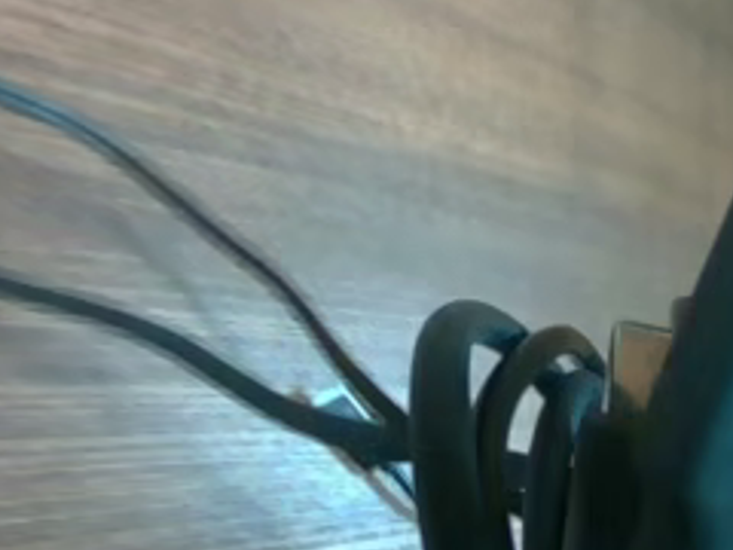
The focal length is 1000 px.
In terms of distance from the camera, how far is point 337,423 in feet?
1.001

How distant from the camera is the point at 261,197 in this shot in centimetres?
30.2

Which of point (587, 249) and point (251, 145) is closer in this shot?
point (251, 145)

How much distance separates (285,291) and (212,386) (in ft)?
0.120

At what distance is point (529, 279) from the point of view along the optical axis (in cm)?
37.5

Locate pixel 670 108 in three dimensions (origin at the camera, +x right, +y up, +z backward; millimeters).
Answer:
(144, 80, -465)

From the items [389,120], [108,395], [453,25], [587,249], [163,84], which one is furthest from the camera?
[587,249]

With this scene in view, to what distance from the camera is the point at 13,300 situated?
0.824 ft

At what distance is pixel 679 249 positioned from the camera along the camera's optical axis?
0.453 m

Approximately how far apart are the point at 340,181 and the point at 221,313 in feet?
0.205

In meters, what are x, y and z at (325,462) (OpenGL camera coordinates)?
(-0.012, -0.056, -0.300)

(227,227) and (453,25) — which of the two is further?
(453,25)

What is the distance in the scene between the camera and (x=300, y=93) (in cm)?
31.8

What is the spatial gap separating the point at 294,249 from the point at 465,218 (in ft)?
0.250

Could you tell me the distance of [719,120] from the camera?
497 mm

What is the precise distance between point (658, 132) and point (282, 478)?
0.861 feet

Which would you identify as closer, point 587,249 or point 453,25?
point 453,25

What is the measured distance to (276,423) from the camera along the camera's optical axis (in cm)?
29.1

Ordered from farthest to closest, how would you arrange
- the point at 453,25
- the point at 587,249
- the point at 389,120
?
the point at 587,249 → the point at 453,25 → the point at 389,120

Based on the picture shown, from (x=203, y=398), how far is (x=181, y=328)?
19 millimetres

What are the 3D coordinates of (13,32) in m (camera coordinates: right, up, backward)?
(-0.081, 0.056, -0.265)

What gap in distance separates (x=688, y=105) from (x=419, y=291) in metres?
0.217

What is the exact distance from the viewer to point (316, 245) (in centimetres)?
31.2
